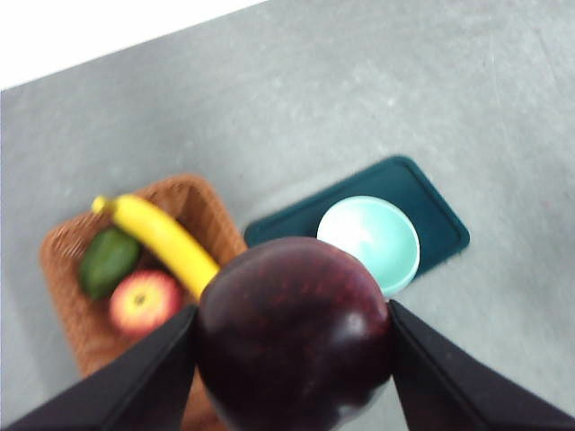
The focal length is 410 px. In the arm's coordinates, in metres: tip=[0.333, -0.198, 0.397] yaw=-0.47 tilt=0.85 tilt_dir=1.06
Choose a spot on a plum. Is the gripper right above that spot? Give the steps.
Plum: pixel (294, 333)
Where the gripper would land: (297, 314)
Error right in the picture ≈ -0.002 m
Error up in the picture ≈ -0.011 m
Picture right, in the arm's axes = (cos(yaw), sin(yaw)) = (cos(-0.47), sin(-0.47)) = (0.892, -0.453)
Picture up, in the arm's axes = (-sin(yaw), cos(yaw)) = (0.453, 0.892)
Move = error right · picture right + error up · picture up = -0.002 · (0.892, -0.453) + (-0.011) · (0.453, 0.892) = (-0.007, -0.009) m
Goal = tip + move = (0.333, -0.198) + (-0.007, -0.009) = (0.326, -0.207) m
Length of the move = √((-0.007)² + (-0.009)²) = 0.011 m
Lined up (within 0.02 m)? 0.011 < 0.02, so yes
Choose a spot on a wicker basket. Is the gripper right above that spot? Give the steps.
Wicker basket: pixel (84, 323)
Where the gripper would land: (297, 314)
Error right in the picture ≈ -0.203 m
Error up in the picture ≈ 0.072 m, ignoring height (the point only appears below the landing spot because of the viewpoint)
Picture right, in the arm's axes = (cos(yaw), sin(yaw)) = (cos(-0.47), sin(-0.47)) = (0.892, -0.453)
Picture up, in the arm's axes = (-sin(yaw), cos(yaw)) = (0.453, 0.892)
Move = error right · picture right + error up · picture up = -0.203 · (0.892, -0.453) + 0.072 · (0.453, 0.892) = (-0.148, 0.156) m
Goal = tip + move = (0.333, -0.198) + (-0.148, 0.156) = (0.185, -0.042) m
Length of the move = √((-0.148)² + 0.156²) = 0.215 m
Lined up (within 0.02 m)? 0.215 ≥ 0.02, so no
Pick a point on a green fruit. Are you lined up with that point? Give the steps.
Green fruit: pixel (108, 260)
Where the gripper would land: (297, 314)
Error right in the picture ≈ -0.189 m
Error up in the picture ≈ 0.135 m
Picture right, in the arm's axes = (cos(yaw), sin(yaw)) = (cos(-0.47), sin(-0.47)) = (0.892, -0.453)
Picture up, in the arm's axes = (-sin(yaw), cos(yaw)) = (0.453, 0.892)
Move = error right · picture right + error up · picture up = -0.189 · (0.892, -0.453) + 0.135 · (0.453, 0.892) = (-0.107, 0.206) m
Goal = tip + move = (0.333, -0.198) + (-0.107, 0.206) = (0.226, 0.008) m
Length of the move = √((-0.107)² + 0.206²) = 0.232 m
Lined up (within 0.02 m)? 0.232 ≥ 0.02, so no
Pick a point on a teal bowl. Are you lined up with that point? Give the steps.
Teal bowl: pixel (369, 238)
Where the gripper would land: (297, 314)
Error right in the picture ≈ 0.111 m
Error up in the picture ≈ 0.192 m
Picture right, in the arm's axes = (cos(yaw), sin(yaw)) = (cos(-0.47), sin(-0.47)) = (0.892, -0.453)
Picture up, in the arm's axes = (-sin(yaw), cos(yaw)) = (0.453, 0.892)
Move = error right · picture right + error up · picture up = 0.111 · (0.892, -0.453) + 0.192 · (0.453, 0.892) = (0.186, 0.121) m
Goal = tip + move = (0.333, -0.198) + (0.186, 0.121) = (0.519, -0.077) m
Length of the move = √(0.186² + 0.121²) = 0.222 m
Lined up (within 0.02 m)? 0.222 ≥ 0.02, so no
